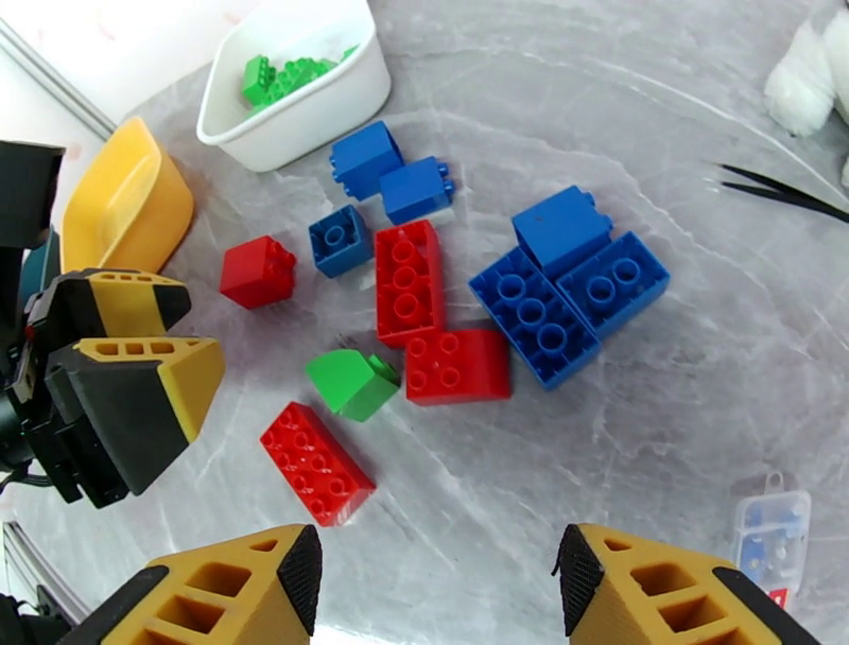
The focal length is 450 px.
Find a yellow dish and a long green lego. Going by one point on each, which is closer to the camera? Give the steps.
Yellow dish: at (116, 203), depth ≈ 43.7 cm
Long green lego: at (354, 384), depth ≈ 21.0 cm
Comparison: 21.0 < 43.7
Closer: long green lego
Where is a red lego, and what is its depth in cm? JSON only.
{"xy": [316, 467], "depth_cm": 21.2}
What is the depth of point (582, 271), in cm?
20.2
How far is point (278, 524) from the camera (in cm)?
23.1
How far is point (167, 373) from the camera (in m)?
0.13
